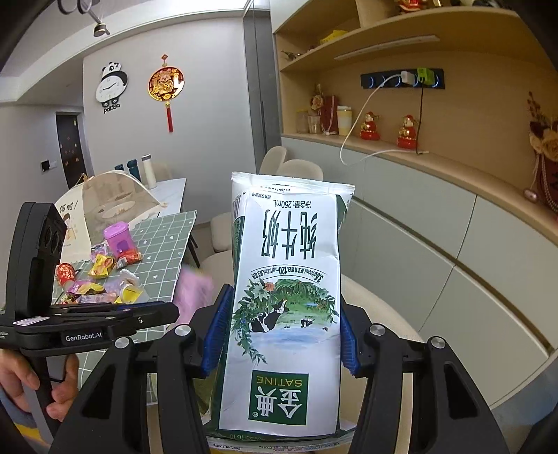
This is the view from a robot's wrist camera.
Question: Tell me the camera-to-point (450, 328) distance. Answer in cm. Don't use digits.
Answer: Forty-three centimetres

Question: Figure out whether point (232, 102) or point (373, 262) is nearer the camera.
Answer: Point (373, 262)

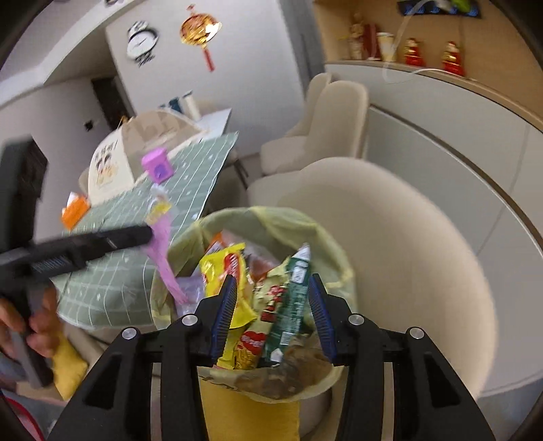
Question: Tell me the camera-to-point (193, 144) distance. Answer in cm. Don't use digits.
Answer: Seventy-seven centimetres

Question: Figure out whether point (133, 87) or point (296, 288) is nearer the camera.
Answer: Point (296, 288)

